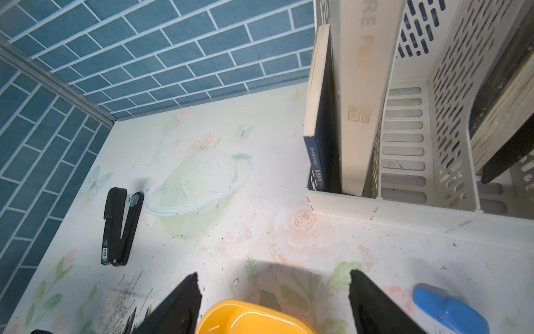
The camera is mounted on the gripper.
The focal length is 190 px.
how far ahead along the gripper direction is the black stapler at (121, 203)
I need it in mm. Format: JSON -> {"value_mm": 272}
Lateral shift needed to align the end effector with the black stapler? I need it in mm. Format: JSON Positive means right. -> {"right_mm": -324}
